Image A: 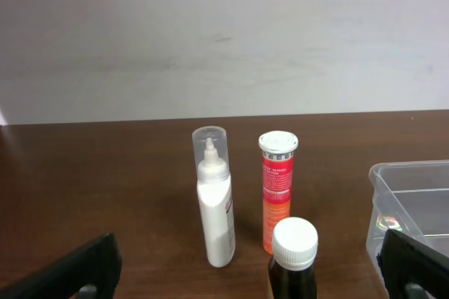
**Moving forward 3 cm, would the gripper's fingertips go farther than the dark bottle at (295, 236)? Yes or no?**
no

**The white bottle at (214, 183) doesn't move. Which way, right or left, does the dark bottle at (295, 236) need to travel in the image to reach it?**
left

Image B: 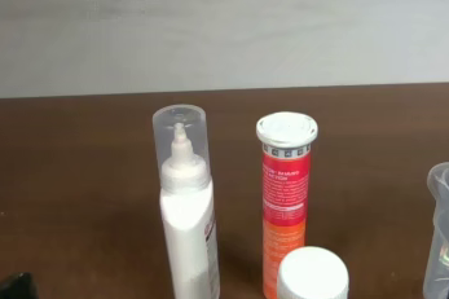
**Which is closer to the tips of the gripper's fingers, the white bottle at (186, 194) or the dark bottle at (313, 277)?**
the dark bottle

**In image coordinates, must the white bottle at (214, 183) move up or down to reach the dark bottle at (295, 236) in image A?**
down

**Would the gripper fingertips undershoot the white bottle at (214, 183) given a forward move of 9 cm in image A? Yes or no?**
yes

